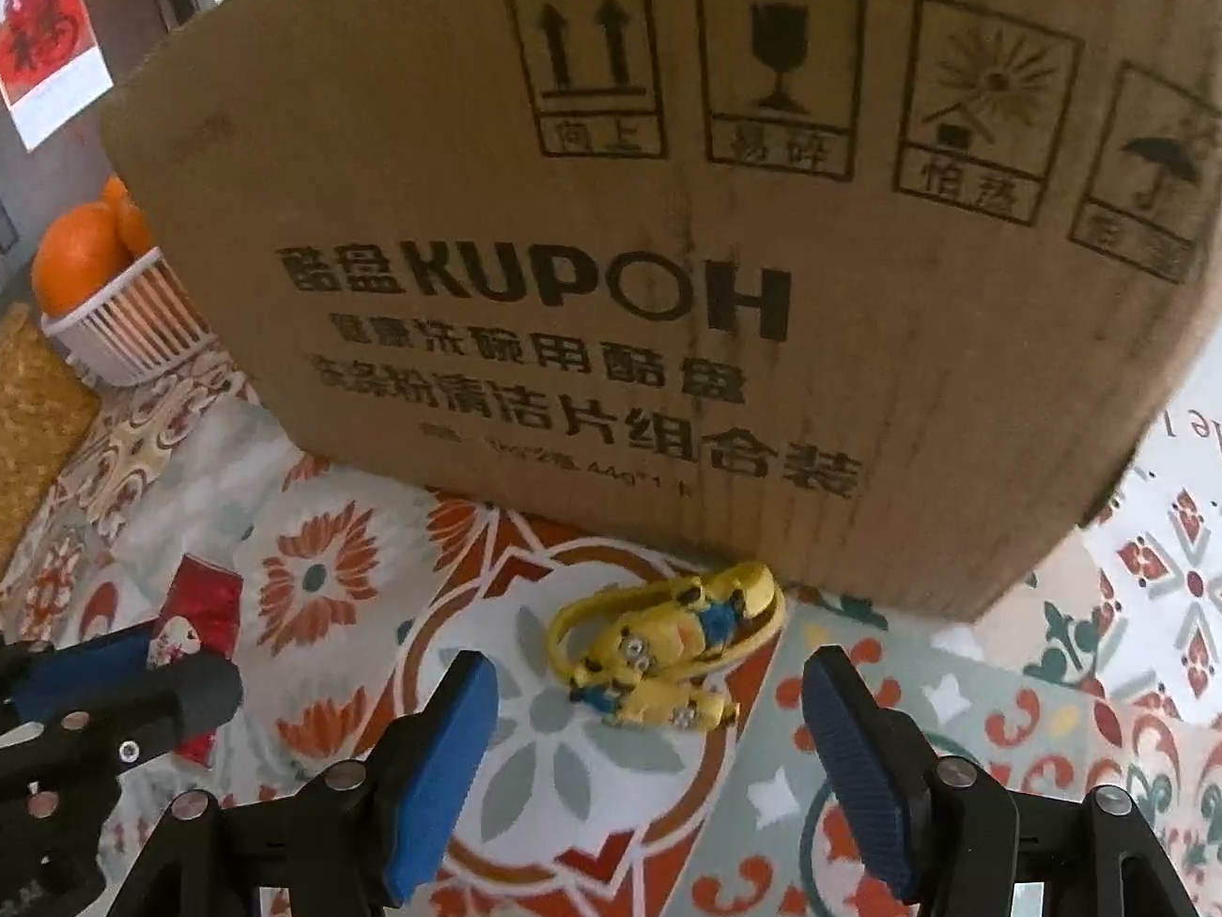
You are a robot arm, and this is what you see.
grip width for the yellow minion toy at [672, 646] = 3.5 cm.
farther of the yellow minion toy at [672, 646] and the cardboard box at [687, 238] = The yellow minion toy.
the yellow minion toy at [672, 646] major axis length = 5.1 cm.
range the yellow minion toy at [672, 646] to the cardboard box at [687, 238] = 8.4 cm.
